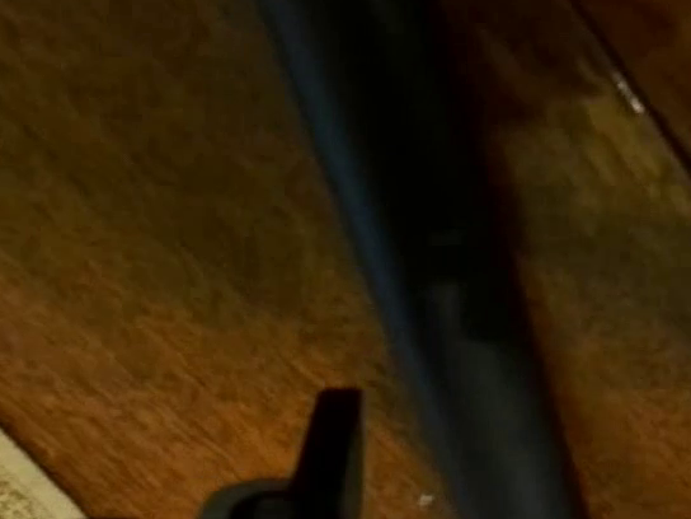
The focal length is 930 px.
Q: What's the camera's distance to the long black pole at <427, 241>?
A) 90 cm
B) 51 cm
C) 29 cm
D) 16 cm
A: D
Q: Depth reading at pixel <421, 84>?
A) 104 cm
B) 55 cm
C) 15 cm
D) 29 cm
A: C
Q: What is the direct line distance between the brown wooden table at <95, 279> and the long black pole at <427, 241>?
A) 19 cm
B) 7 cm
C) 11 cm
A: B
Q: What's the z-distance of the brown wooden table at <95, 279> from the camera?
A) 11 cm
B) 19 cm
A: B
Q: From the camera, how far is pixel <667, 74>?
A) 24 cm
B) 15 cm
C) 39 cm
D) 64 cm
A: B
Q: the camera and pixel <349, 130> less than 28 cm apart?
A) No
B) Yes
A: B
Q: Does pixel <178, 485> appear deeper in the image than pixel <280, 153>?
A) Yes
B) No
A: A
